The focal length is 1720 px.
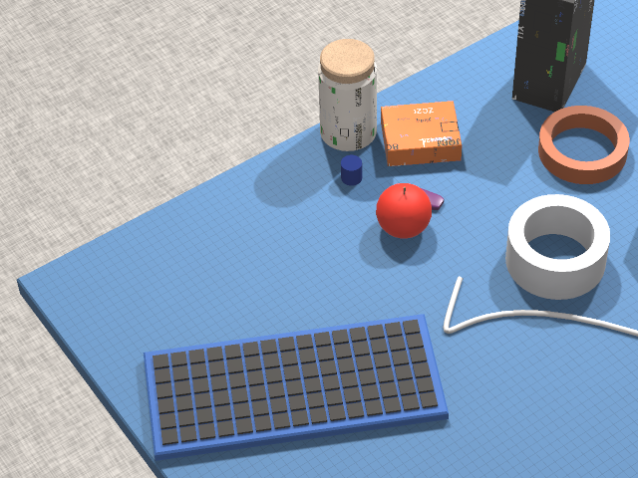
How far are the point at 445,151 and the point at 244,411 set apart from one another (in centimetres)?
41.9

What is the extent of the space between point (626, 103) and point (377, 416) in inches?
21.54

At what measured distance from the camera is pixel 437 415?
5.731 ft

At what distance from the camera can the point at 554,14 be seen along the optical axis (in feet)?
6.302

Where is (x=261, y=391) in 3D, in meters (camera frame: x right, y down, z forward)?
(-0.059, 0.157, 1.764)

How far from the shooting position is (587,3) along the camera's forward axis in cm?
197.0

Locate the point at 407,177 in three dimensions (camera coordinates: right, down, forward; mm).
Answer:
(101, -70, 1972)

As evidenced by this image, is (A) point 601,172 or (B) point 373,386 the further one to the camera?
(A) point 601,172

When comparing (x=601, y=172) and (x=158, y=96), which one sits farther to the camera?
(x=158, y=96)

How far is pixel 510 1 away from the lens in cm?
331.1

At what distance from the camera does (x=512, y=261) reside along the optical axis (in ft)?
6.086

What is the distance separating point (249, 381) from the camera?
5.814ft

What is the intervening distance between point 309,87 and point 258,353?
143.6 cm

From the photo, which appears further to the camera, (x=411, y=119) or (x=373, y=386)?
(x=411, y=119)

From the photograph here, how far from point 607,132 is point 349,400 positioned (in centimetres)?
48.8

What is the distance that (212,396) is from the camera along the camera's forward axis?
176.5cm

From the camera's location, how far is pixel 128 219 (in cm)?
297.6
